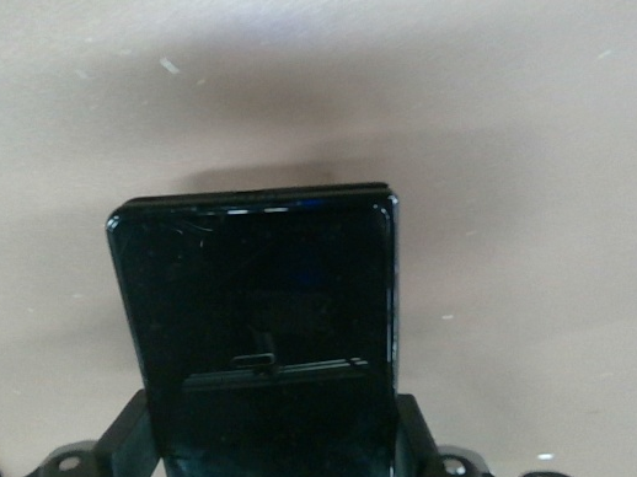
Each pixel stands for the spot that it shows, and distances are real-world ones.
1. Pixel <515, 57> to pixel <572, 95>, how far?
Somewhere around 2.4 cm.
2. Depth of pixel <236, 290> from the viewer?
I'd say 12.0 cm.
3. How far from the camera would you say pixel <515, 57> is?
Around 15.1 cm.
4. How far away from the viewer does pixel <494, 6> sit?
14.5 cm from the camera.
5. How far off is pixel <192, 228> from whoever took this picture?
Pixel <192, 228> sits about 11.4 cm away.
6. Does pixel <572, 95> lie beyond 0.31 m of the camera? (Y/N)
N.
